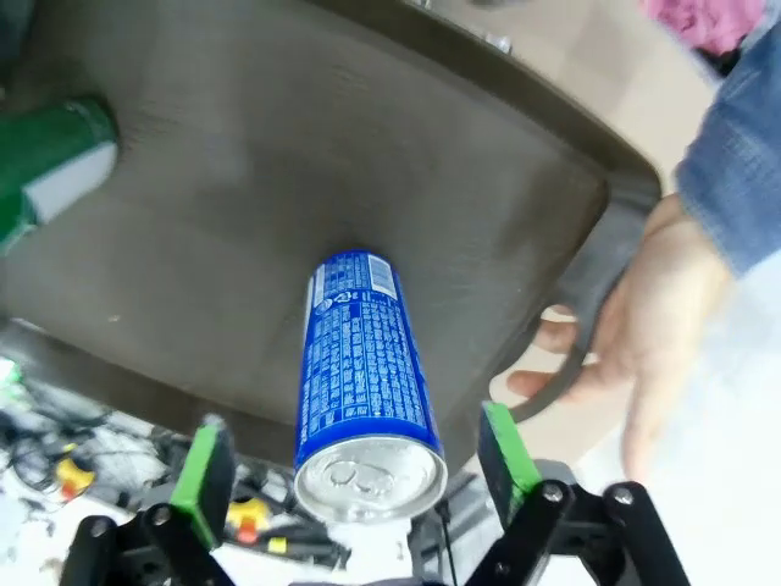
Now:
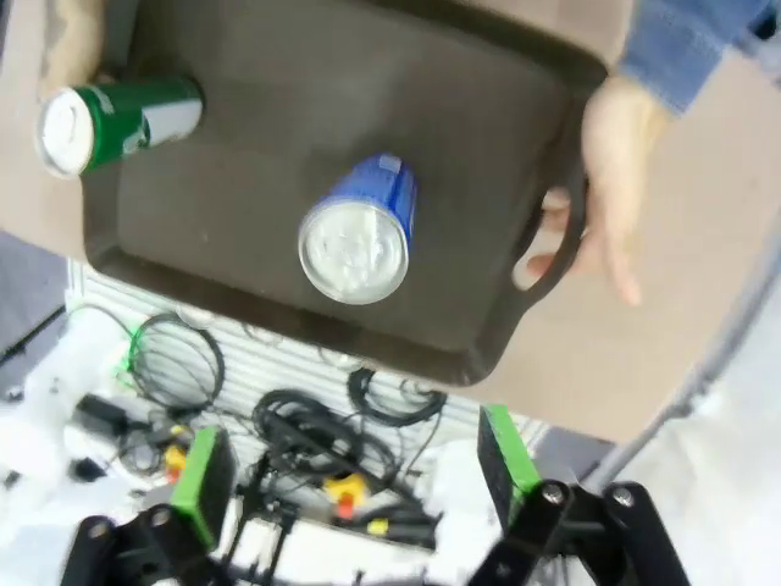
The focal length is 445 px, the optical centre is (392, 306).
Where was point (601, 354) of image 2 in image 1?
hidden
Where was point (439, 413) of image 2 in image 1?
hidden
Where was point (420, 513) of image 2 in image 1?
[322, 534]
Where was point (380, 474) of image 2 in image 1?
[281, 498]
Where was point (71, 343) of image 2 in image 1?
out of view
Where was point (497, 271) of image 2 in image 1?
[470, 381]
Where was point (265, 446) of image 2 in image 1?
[161, 466]
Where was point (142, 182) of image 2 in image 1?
[32, 235]
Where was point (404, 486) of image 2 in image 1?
[306, 510]
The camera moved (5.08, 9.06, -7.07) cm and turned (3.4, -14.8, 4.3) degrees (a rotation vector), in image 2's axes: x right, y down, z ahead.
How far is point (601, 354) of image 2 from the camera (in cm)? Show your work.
Match in image 1: hidden, so can't triangulate
Depth ~ 56.8 cm
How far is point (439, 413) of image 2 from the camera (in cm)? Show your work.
Match in image 1: hidden, so can't triangulate
Depth ~ 81.4 cm
